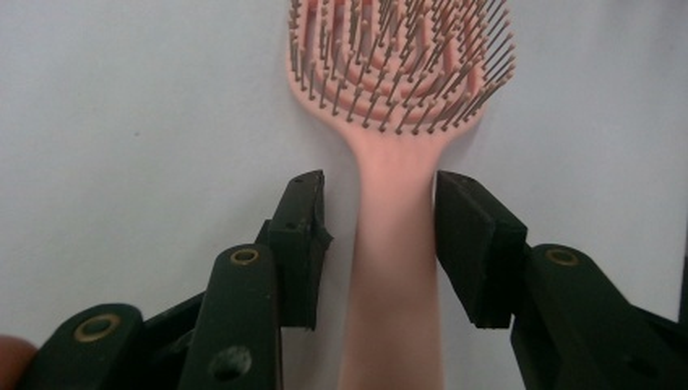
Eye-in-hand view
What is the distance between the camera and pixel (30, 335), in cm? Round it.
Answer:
Somewhere near 10 centimeters.
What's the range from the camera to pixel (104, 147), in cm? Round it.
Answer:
I'd say 11 centimeters.
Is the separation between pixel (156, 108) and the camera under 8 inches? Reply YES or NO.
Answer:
YES
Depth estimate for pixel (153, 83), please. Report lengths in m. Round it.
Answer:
0.12 meters, roughly.
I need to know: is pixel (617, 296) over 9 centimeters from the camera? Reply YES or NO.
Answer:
NO
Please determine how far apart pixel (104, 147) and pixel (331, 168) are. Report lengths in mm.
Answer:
Somewhere around 74 millimeters.
